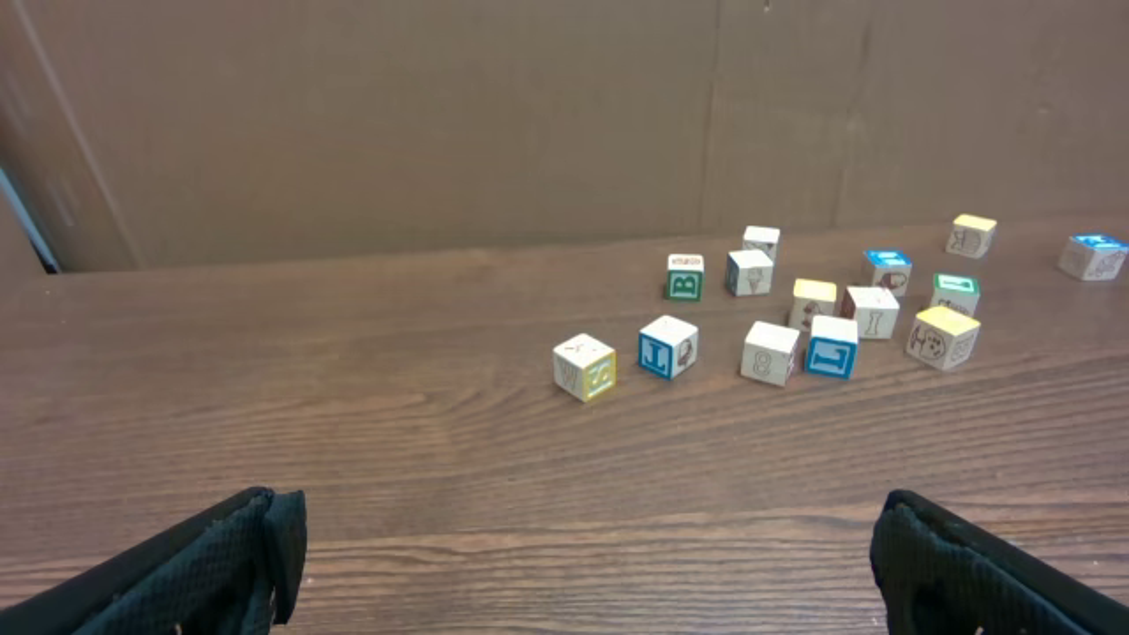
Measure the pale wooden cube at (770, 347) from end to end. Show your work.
True size ≈ 3.9 cm
Endpoints: (763, 380), (775, 325)
Apparent size = sqrt((775 - 763)^2 + (380 - 325)^2) = 56 px
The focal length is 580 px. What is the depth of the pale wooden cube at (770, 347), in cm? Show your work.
Depth = focal length * true size / apparent size = 580 * 3.9 / 56 = 40.4 cm
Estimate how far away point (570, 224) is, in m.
0.63
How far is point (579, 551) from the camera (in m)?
0.28
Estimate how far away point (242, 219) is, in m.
0.64
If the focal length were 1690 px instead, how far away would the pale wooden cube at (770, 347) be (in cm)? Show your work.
Depth = focal length * true size / apparent size = 1690 * 3.9 / 56 = 117.7 cm
